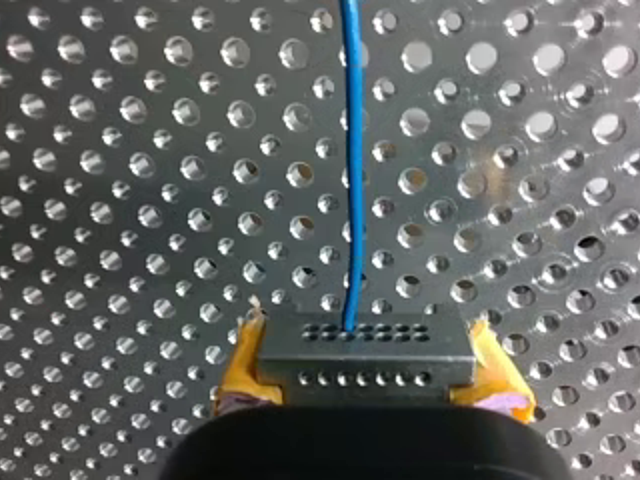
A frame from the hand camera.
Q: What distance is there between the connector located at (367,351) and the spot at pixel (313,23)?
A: 12 cm
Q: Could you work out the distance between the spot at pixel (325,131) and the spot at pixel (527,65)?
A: 7 cm
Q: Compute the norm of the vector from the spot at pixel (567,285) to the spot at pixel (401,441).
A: 14 cm
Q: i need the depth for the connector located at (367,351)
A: 12 cm
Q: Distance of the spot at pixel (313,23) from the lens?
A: 19 cm
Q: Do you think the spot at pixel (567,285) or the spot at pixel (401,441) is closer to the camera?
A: the spot at pixel (401,441)
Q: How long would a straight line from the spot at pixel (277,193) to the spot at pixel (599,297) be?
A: 12 cm
